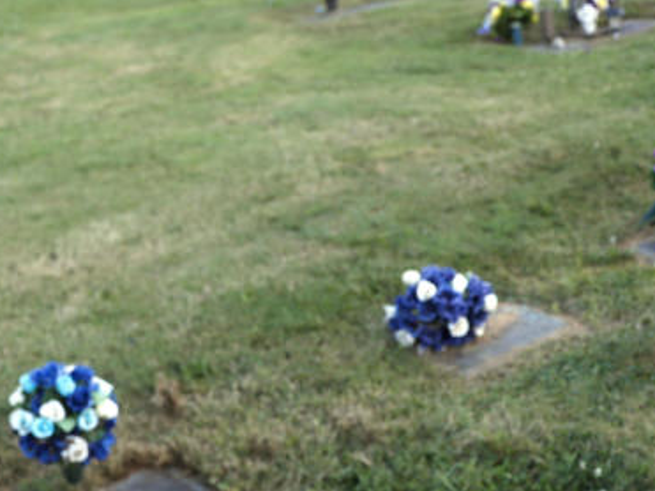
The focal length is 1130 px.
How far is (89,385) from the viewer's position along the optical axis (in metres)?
3.40

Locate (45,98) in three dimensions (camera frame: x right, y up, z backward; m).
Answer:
(-2.30, 1.21, -9.06)

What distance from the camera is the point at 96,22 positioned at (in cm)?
1260

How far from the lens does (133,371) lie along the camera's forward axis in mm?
4134

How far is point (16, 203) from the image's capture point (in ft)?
20.9

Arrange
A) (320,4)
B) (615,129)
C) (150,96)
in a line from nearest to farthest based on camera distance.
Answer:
(615,129) < (150,96) < (320,4)

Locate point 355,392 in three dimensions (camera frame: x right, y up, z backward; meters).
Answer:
(0.09, -0.50, -3.92)

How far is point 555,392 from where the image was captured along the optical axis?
3.86 meters

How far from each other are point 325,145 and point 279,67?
2.59 metres

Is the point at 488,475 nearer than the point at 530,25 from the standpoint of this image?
Yes

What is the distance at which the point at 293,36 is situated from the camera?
10.7 m

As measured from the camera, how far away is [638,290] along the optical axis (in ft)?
15.1

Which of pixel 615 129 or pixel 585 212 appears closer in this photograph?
pixel 585 212

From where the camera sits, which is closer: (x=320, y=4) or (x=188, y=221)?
(x=188, y=221)

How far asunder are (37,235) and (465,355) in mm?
2583

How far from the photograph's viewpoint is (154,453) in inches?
143

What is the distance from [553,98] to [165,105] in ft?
9.05

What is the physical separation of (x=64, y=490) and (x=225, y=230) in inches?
91.6

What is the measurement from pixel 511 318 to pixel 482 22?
6166 millimetres

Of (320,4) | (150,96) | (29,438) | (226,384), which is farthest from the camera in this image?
(320,4)

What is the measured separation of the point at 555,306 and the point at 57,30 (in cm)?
900

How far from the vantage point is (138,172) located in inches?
266

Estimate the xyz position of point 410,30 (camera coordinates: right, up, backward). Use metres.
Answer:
(0.70, 1.89, -10.29)
